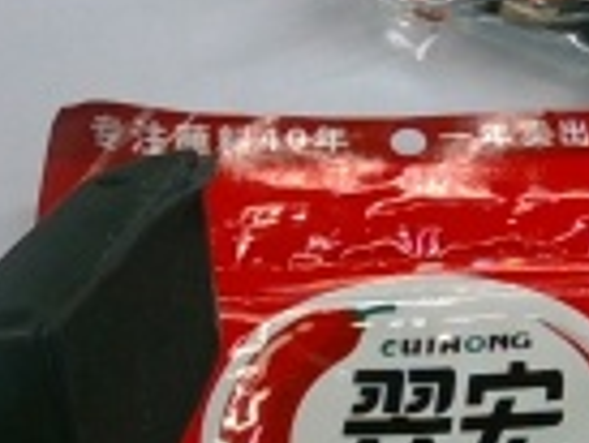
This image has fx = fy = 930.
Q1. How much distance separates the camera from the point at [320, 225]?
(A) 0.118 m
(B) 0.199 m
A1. (B) 0.199 m

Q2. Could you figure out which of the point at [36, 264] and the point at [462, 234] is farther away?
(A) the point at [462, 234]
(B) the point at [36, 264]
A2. (A) the point at [462, 234]

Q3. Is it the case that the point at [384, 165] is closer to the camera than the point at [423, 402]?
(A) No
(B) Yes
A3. (A) No

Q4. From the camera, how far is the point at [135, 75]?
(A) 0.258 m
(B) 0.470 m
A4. (A) 0.258 m

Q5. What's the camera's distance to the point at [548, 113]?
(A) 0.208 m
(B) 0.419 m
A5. (A) 0.208 m

